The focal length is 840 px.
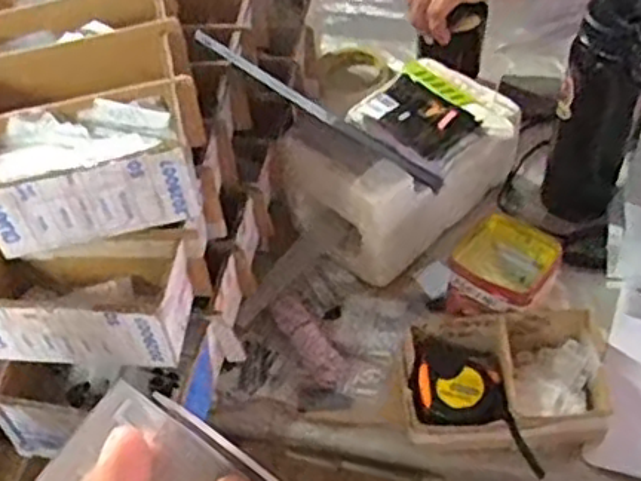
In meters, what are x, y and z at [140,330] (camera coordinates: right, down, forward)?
(-0.132, 0.066, 0.617)

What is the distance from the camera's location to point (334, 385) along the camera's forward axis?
80.5 cm

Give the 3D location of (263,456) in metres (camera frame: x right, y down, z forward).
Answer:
(-0.054, 0.204, 0.796)

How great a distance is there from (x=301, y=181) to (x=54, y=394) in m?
0.318

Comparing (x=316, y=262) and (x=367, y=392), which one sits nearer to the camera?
(x=367, y=392)

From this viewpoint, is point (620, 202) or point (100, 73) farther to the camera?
point (620, 202)

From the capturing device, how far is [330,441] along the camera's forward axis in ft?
2.602

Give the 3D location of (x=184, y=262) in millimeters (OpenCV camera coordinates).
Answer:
(-102, 16, 635)

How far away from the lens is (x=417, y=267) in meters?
0.893

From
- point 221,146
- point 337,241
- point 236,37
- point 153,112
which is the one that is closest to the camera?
point 153,112

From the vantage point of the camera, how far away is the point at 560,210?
1.038 metres

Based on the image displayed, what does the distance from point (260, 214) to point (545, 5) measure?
627mm

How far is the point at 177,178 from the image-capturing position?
610 mm

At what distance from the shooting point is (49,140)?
62.7cm

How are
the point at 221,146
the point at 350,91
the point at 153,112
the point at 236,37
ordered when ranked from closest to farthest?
the point at 153,112
the point at 221,146
the point at 236,37
the point at 350,91

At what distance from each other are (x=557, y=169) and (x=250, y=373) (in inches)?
18.39

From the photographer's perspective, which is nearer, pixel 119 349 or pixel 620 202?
pixel 119 349

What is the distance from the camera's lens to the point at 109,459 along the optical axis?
198mm

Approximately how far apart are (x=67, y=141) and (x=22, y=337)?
0.505 feet

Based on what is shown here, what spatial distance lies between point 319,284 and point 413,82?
0.785ft

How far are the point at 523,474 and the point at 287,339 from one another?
26.4cm

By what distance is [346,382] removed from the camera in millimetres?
807

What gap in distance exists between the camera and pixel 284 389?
0.807 m
